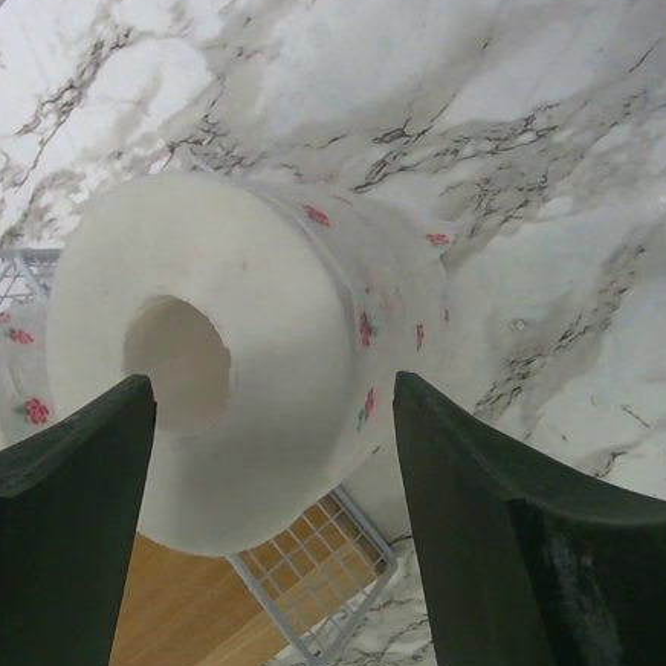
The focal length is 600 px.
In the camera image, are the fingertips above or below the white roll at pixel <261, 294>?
below
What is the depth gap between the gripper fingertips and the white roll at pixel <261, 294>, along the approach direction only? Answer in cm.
2.0 cm
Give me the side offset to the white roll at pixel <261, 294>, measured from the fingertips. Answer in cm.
left by 0.2 cm
